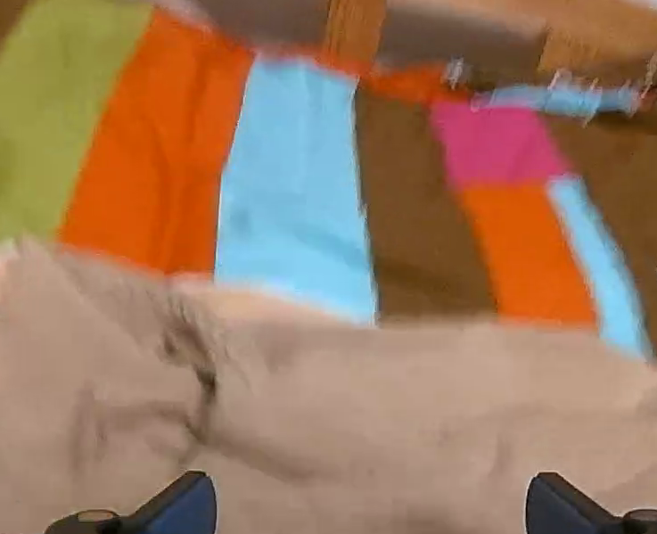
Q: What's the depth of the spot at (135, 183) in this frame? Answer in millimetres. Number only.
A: 381
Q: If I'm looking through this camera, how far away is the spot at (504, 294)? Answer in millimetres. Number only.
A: 354
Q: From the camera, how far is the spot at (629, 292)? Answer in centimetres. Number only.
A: 37.0
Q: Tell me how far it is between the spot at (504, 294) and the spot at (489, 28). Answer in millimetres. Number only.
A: 291
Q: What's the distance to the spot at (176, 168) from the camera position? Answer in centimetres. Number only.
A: 40.2
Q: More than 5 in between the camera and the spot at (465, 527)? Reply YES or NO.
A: YES
